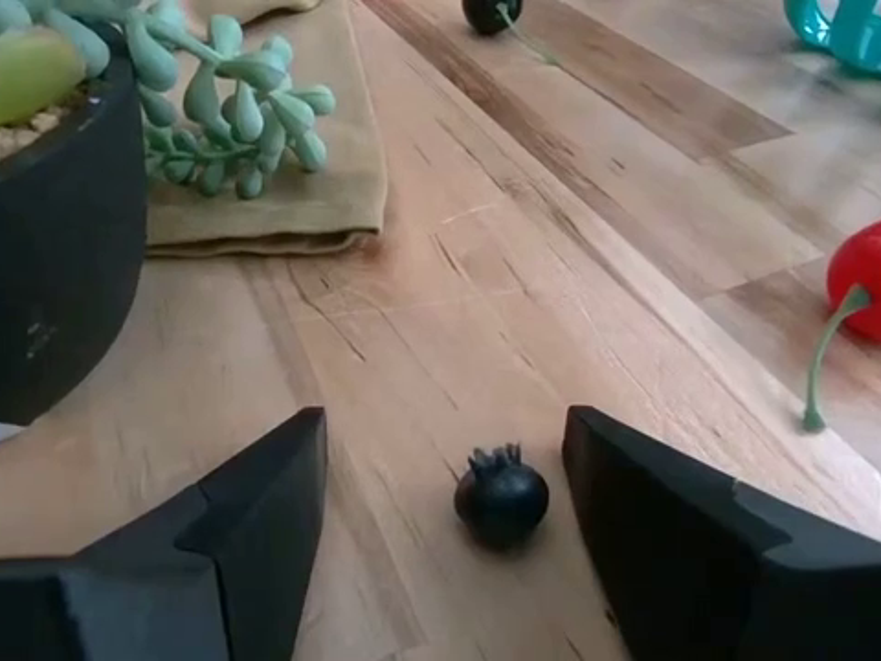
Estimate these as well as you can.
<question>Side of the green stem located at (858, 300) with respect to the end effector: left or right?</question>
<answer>right</answer>
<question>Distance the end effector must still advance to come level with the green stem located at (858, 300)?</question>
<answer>approximately 0.9 in</answer>
